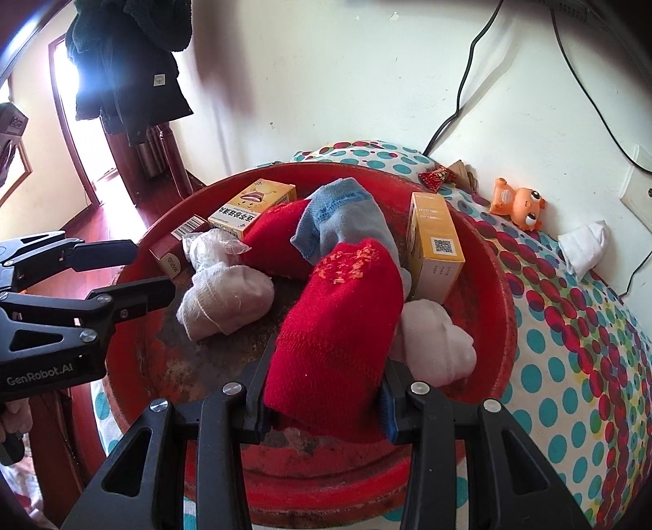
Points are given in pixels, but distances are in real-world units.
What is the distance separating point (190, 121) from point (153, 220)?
2.367ft

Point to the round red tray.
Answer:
[495, 310]

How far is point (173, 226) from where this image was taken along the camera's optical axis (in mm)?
226

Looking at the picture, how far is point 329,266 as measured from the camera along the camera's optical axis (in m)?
0.107

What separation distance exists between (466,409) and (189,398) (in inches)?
6.48

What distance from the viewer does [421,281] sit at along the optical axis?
0.170 m

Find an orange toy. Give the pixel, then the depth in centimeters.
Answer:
(516,204), 23.8 centimeters

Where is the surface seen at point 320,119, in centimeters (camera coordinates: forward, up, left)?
(45.6, 33.4, 1.1)

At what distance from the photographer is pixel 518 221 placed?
0.246 meters

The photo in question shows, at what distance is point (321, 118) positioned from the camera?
45.2 centimetres

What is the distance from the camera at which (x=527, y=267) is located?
21.1cm

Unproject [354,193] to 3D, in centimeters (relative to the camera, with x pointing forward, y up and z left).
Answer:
(15.5, 5.4, -1.9)

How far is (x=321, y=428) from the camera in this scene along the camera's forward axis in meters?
0.071

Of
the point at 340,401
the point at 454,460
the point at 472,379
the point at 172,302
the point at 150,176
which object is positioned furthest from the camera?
the point at 150,176

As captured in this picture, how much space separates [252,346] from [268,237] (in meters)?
0.079

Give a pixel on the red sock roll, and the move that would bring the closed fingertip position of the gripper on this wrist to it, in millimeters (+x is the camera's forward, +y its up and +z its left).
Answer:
(338, 326), offset (-46, 20, -3)

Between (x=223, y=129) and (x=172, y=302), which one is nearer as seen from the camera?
(x=172, y=302)

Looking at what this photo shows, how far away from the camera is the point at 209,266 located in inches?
6.70

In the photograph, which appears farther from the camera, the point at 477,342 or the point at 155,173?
the point at 155,173

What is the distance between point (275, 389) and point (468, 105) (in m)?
0.378

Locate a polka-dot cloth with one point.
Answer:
(579, 351)

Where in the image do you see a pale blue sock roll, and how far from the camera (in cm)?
(346, 220), 14.1 cm

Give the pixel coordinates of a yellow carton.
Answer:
[436, 241]
